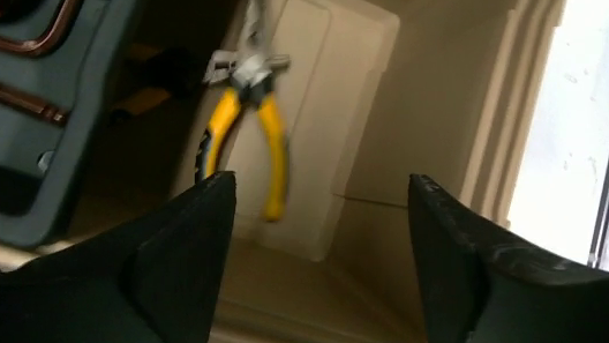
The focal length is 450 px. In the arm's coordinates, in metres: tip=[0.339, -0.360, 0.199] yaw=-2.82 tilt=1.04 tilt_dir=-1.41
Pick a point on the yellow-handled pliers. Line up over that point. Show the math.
Yellow-handled pliers: pixel (272, 133)
Going straight down, the gripper lands at: (262, 189)
Offset right in the picture ≈ 0.004 m
Offset up in the picture ≈ 0.038 m
Picture right, in the arm's axes = (cos(yaw), sin(yaw)) = (cos(-2.82), sin(-2.82)) = (-0.949, -0.316)
Picture up, in the arm's axes = (-sin(yaw), cos(yaw)) = (0.316, -0.949)
Move = offset right × picture right + offset up × picture up = 0.004 × (-0.949, -0.316) + 0.038 × (0.316, -0.949) = (0.008, -0.037) m
New position = tip + move = (0.339, -0.360) + (0.008, -0.037) = (0.347, -0.397) m
Distance to move = √(0.008² + (-0.037)²) = 0.038 m
Lined up before moving (within 0.02 m)? 0.038 ≥ 0.02, so no
